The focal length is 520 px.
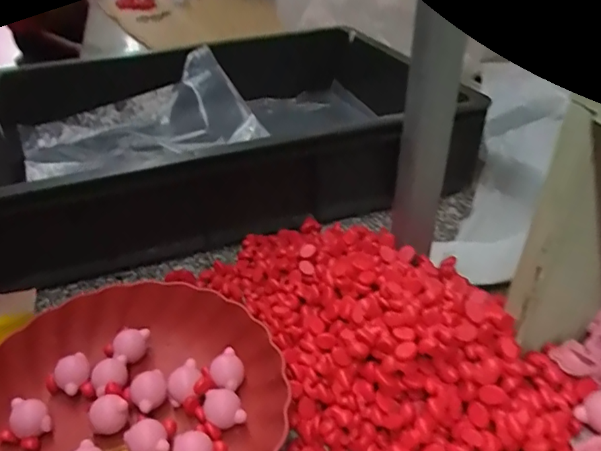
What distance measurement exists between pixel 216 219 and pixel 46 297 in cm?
20.1

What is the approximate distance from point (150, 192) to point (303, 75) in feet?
1.707

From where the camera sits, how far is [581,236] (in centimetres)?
36.8

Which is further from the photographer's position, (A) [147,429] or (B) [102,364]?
(B) [102,364]

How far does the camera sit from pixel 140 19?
1577mm

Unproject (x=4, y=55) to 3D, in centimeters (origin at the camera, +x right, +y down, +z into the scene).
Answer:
(-128.9, -74.1, 218.7)

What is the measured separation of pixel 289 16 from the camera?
114.5cm

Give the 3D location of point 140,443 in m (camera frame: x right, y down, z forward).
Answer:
(-0.118, 0.160, 0.376)

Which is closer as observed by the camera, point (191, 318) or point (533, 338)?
point (533, 338)

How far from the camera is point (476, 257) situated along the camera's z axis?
55.7 cm

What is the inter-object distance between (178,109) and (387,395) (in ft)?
2.045

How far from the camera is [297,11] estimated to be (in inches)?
44.82

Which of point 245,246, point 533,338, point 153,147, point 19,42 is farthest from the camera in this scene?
point 19,42

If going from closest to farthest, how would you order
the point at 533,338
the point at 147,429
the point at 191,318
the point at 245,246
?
1. the point at 147,429
2. the point at 533,338
3. the point at 191,318
4. the point at 245,246

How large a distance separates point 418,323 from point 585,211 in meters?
0.138

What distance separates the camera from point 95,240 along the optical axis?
561mm

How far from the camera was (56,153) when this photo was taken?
0.825 m

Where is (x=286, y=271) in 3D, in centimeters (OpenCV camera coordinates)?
(-1.5, 4.7, 52.5)

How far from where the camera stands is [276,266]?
0.534 metres

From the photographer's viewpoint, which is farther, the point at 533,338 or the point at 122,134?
the point at 122,134

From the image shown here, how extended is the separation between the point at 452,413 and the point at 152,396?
22.9cm

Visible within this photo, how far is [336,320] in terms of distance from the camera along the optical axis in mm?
434

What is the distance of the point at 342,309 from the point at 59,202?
0.956 feet
